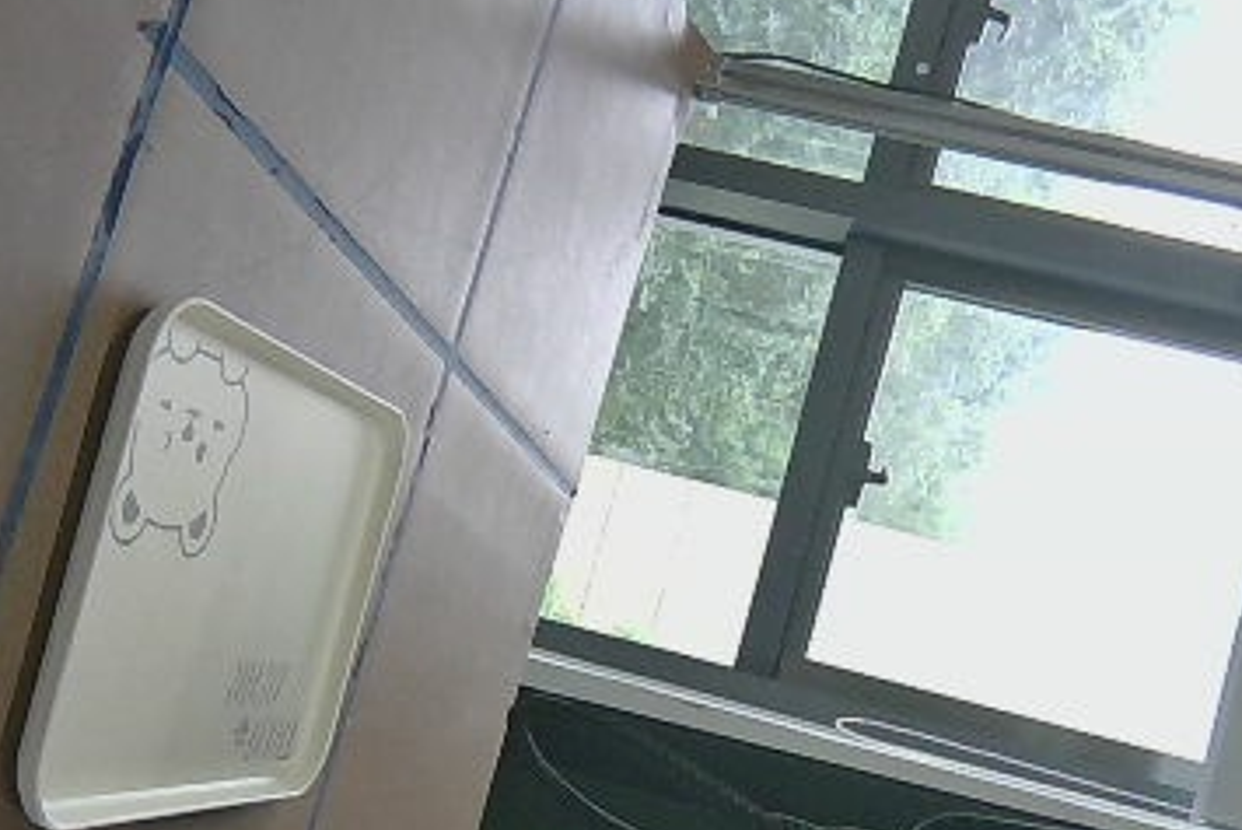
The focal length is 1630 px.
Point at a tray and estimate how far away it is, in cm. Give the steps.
Location: (243, 502)
Edges: (157, 814), (283, 347)
Apparent span = √((283 - 157)² + (814 - 347)²) = 484 px
Actual span ≈ 22.2 cm
Distance = focal length × actual span / apparent span = 1630 × 22.2 / 484 = 74.8 cm
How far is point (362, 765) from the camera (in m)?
1.026
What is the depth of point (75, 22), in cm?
54.5
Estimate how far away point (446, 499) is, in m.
1.057
